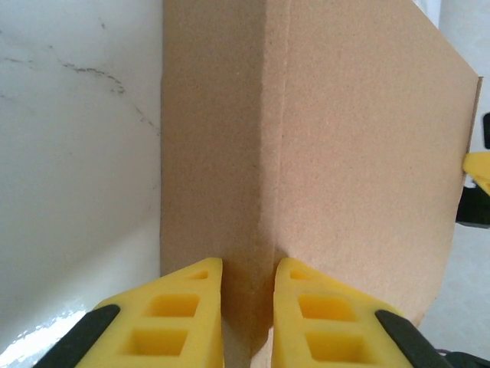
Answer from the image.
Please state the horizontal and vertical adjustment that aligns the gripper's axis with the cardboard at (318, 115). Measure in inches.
Move the gripper 0.9 inches right and 1.7 inches up.
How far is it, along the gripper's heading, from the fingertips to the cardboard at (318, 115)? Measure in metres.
0.026 metres along the approach axis.
